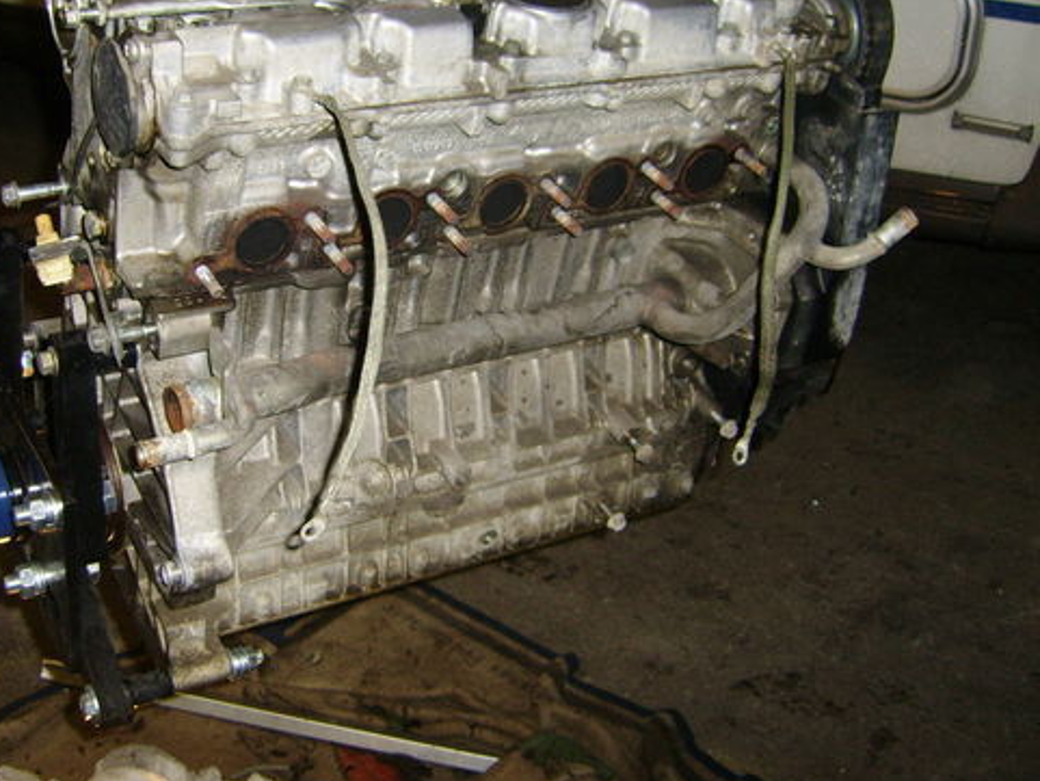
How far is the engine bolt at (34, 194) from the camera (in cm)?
93.5
